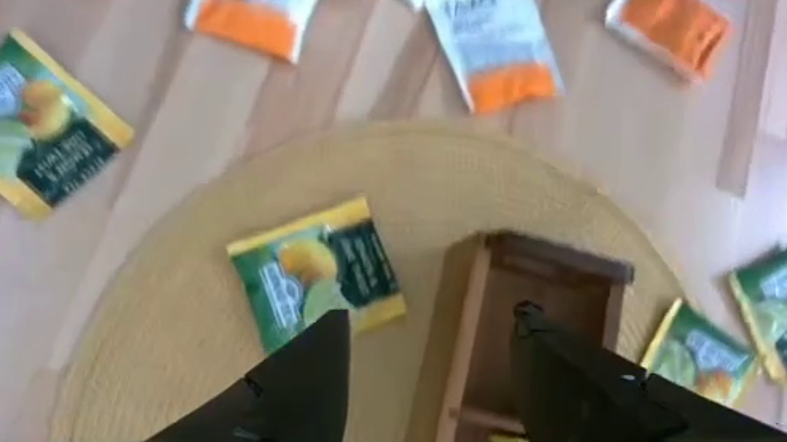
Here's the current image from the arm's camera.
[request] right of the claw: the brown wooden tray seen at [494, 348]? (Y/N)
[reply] Y
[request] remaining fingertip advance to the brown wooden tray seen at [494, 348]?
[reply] 5.7 inches
